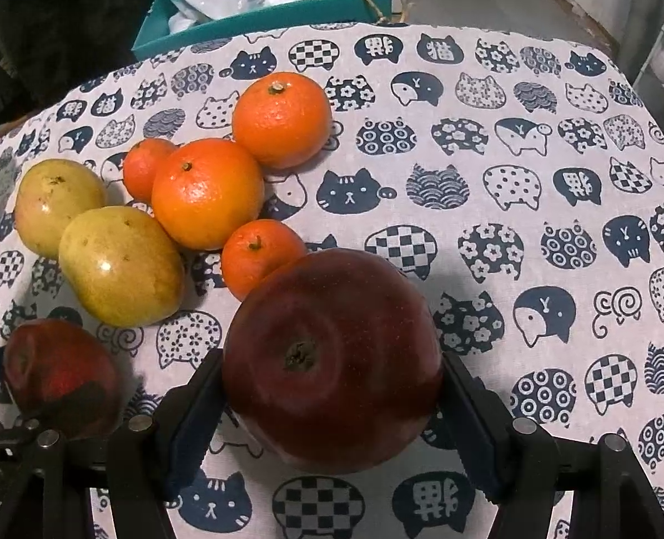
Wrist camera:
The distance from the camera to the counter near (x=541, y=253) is 177 mm.
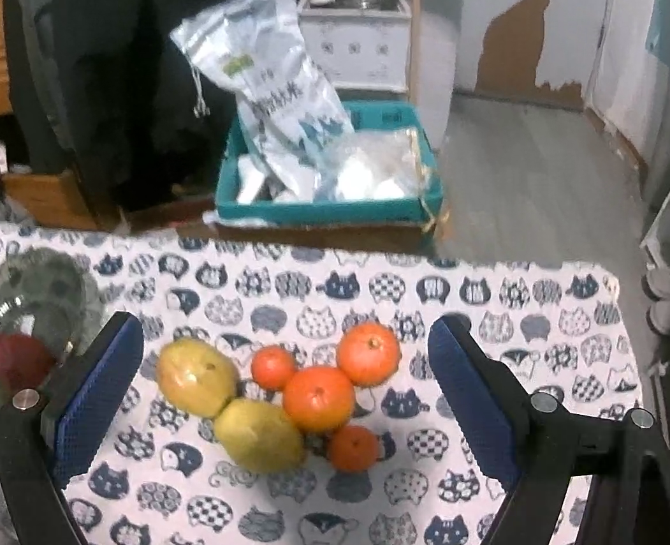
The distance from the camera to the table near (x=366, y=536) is 288 mm.
